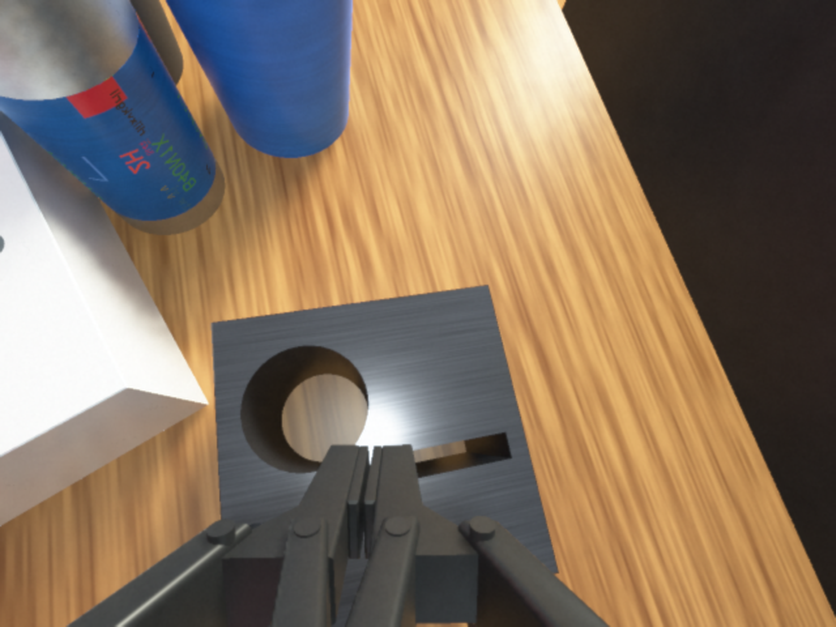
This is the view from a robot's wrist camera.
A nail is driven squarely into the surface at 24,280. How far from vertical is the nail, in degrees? 0°
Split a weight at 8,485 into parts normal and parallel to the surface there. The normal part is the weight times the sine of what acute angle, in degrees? 0°
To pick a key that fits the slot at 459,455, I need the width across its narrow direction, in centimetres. 0.9 centimetres
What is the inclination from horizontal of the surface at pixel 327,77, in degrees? 86°
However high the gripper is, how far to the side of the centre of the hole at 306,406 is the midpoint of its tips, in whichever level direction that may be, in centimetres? 2.8 centimetres
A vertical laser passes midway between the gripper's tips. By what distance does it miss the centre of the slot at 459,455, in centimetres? 2.9 centimetres
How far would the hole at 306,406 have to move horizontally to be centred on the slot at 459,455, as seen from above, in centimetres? 5.3 centimetres
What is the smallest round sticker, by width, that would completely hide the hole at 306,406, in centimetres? 4.1 centimetres
